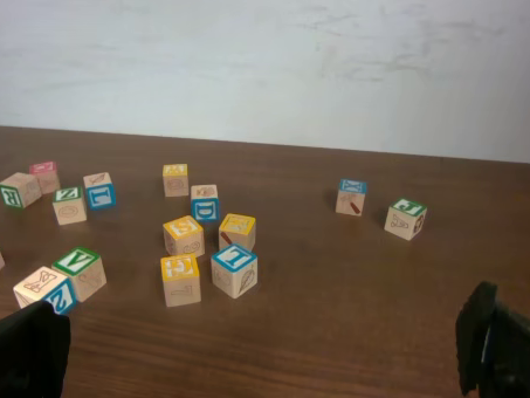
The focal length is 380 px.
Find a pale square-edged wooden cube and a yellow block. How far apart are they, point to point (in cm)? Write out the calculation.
Pale square-edged wooden cube: at (81, 265), depth ≈ 32.7 cm
Yellow block: at (178, 265), depth ≈ 32.5 cm
Difference in the image plane ≈ 8.4 cm
Depth difference = 32.7 - 32.5 = 0.2 cm
Distance = √(difference in the image plane² + depth difference²) = √(8.4² + 0.2²) = 8.4 cm
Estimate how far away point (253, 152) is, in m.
0.605
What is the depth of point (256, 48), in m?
0.562
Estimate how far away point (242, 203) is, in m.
0.473
